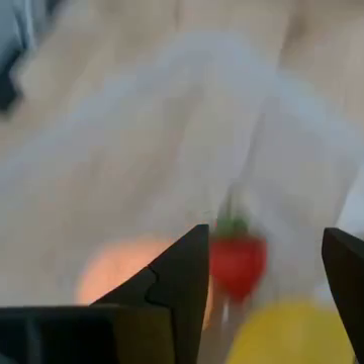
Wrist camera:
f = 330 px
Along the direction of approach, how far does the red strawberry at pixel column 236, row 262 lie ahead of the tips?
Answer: 3 centimetres
